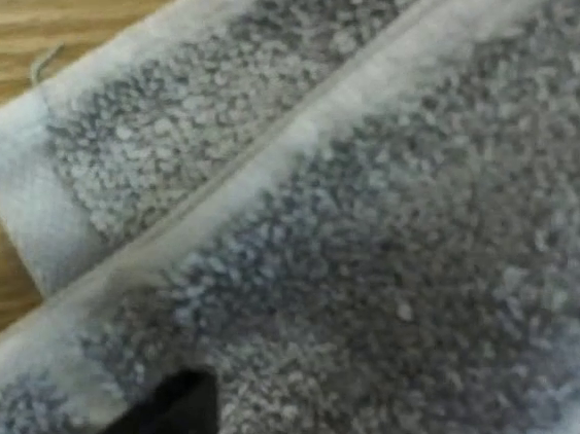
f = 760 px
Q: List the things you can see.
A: A grey terry cloth with pale edges, a wooden surface, and a dark object at the bottom edge.
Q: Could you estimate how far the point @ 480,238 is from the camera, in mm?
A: 157 millimeters
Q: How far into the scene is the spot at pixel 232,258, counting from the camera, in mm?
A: 152 millimeters
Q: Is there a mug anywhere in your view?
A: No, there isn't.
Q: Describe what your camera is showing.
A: A close-up of fluffy grey fabric with lighter borders, lying in overlapping layers on a wood-grain surface, with a dark shape poking in at the bottom.
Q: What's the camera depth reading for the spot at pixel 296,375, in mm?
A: 163 millimeters
